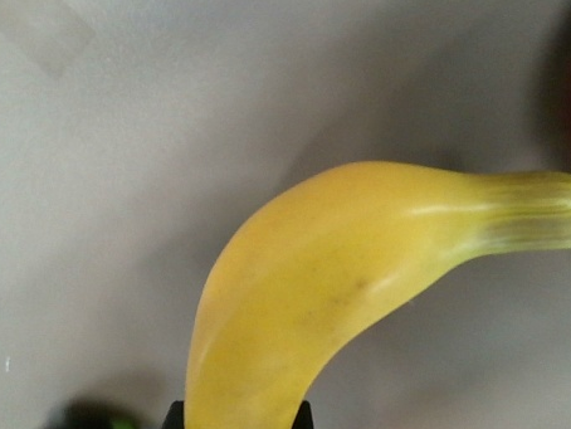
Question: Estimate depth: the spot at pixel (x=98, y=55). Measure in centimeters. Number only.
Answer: 16.3

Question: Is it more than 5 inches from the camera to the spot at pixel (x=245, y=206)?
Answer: Yes

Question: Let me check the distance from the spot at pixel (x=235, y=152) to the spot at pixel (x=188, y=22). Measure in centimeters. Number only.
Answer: 4.6

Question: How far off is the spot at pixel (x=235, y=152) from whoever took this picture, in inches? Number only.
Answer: 7.0

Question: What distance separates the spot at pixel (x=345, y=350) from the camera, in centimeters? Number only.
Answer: 22.4

